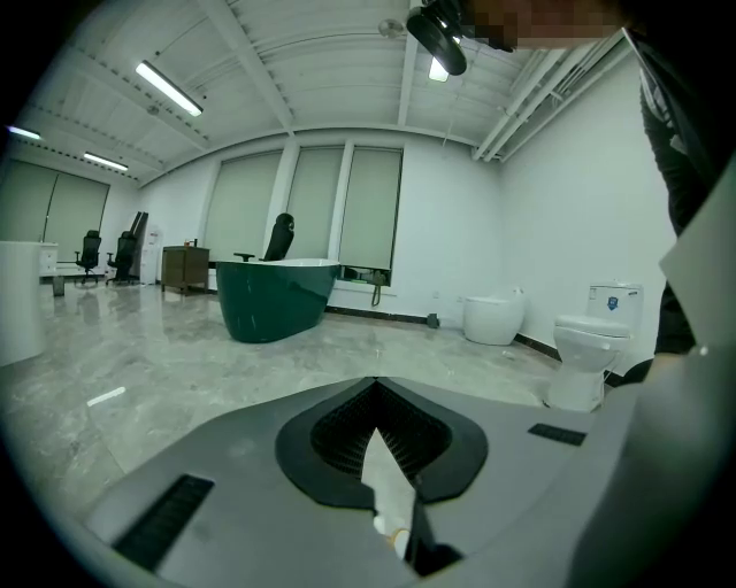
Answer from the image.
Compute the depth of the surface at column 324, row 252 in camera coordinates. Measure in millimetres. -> Close to 2303 millimetres.
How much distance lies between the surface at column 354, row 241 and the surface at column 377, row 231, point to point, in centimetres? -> About 34 centimetres, straight-line.
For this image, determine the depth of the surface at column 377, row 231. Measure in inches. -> Approximately 90 inches.
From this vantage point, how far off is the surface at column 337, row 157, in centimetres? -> Around 221 centimetres.
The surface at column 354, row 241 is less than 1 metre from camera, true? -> no
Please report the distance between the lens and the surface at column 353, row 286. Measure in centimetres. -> 217 centimetres, roughly.
